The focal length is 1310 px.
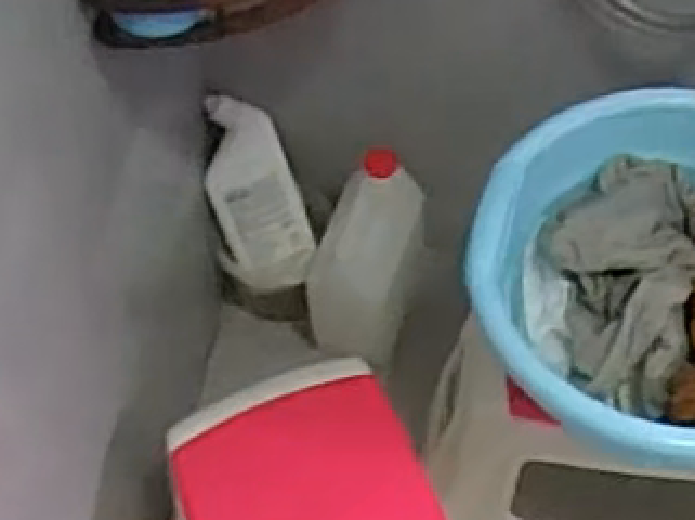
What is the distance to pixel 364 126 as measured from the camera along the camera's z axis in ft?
4.57

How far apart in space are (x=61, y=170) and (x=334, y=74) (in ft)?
1.28

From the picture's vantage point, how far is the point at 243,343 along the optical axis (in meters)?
1.56

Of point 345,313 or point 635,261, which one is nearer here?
point 635,261

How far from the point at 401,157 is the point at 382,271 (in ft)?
0.41

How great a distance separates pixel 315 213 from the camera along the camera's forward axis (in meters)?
1.48

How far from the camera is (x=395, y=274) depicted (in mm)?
1426

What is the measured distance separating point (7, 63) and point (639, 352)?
0.54m

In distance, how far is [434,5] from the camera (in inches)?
49.11

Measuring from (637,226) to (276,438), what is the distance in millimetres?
362

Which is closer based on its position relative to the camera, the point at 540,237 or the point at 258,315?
the point at 540,237

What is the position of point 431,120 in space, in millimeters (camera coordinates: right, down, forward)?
(89, -147, 1365)

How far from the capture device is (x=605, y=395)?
1061 millimetres

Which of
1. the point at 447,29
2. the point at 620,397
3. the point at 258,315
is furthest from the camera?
the point at 258,315

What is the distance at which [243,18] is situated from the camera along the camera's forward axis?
3.551 ft

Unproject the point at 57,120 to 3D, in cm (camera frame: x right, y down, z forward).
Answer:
(-22.2, -10.8, 102.2)

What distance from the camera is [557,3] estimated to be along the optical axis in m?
1.21

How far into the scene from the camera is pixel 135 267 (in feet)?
4.40

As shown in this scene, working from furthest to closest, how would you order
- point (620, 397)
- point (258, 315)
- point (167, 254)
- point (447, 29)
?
point (258, 315) → point (167, 254) → point (447, 29) → point (620, 397)

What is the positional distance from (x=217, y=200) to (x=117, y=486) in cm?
32.5

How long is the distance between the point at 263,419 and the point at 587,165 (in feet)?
1.20

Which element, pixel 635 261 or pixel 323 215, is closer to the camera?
pixel 635 261

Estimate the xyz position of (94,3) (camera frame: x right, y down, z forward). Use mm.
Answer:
(-199, -202, 1040)
